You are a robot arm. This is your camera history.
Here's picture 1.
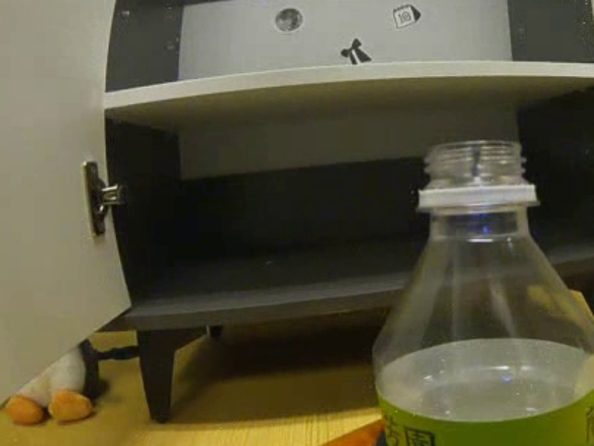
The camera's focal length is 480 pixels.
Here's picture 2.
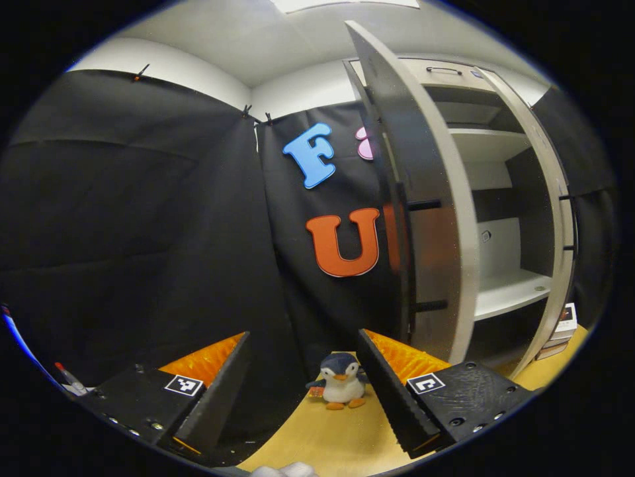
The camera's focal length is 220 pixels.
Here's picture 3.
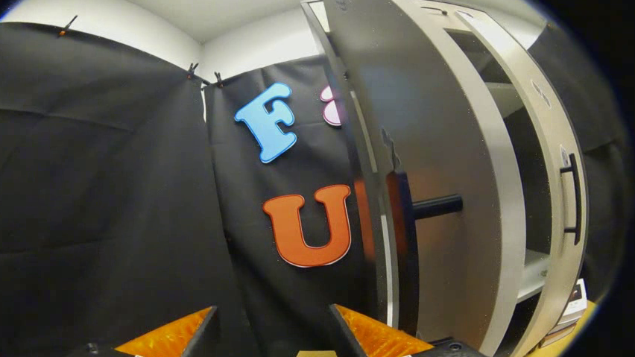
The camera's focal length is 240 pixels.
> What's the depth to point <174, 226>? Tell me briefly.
About 665 millimetres.
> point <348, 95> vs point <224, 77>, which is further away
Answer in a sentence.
That would be point <224, 77>.
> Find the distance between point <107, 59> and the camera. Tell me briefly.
About 457 millimetres from the camera.
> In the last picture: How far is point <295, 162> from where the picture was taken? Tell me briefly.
Roughly 960 millimetres from the viewpoint.
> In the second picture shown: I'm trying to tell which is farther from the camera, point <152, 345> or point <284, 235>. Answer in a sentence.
Point <284, 235> is further away.
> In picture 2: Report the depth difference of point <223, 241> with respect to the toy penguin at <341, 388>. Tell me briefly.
by 299 millimetres
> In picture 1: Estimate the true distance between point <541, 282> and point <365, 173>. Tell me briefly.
Looks like 520 millimetres.
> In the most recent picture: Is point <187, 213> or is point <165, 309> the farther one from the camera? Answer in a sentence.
I think point <187, 213>.
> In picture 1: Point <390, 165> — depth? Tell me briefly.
601 millimetres.
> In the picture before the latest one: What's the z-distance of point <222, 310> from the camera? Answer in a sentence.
It's about 716 millimetres away.
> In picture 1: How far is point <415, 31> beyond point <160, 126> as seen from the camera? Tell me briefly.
89 millimetres farther.
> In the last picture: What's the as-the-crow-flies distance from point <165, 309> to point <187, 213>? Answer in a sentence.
The distance is about 394 millimetres.
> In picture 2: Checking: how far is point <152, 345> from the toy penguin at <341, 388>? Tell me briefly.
Somewhere around 620 millimetres.
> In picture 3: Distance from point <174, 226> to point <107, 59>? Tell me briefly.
722 millimetres or so.
